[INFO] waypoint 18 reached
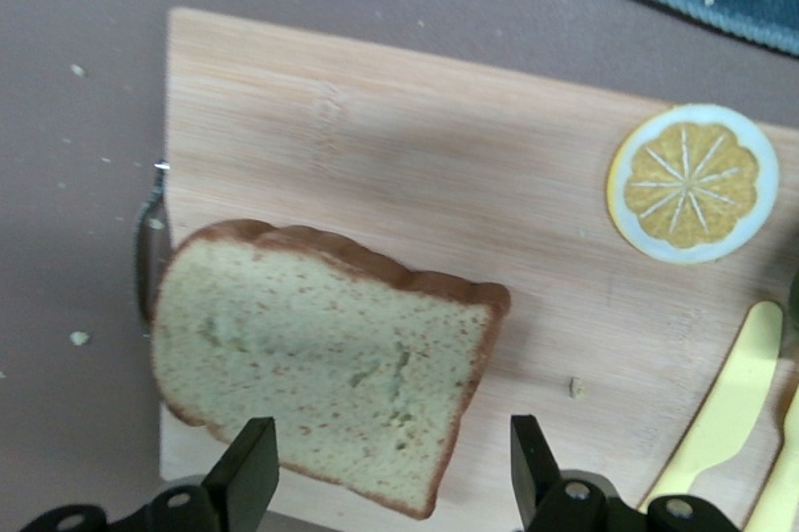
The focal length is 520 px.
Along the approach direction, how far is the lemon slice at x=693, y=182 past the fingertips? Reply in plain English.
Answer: Only counting the approach direction, the lemon slice at x=693, y=182 is forward of the fingertip plane by 31 millimetres.
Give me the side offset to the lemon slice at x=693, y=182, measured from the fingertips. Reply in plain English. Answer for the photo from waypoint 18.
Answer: Seen from the wrist camera, the lemon slice at x=693, y=182 is offset from the fingertips by 108 millimetres to the right.
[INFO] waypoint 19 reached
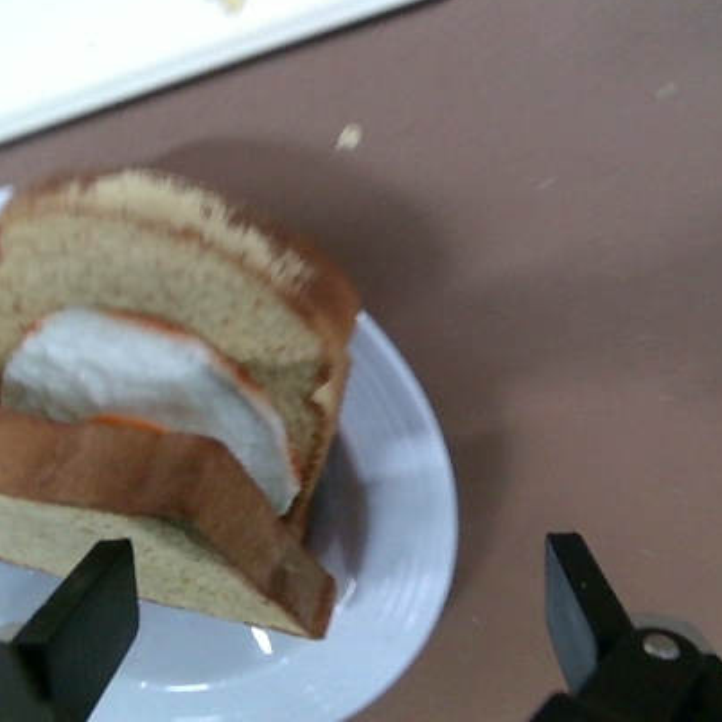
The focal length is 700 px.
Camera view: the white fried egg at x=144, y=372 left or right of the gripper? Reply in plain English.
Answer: For alignment with the white fried egg at x=144, y=372, the direction of travel is left.
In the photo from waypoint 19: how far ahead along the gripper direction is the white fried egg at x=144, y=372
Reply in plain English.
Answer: The remaining forward travel before the fingers are even with the white fried egg at x=144, y=372 is 19 millimetres.
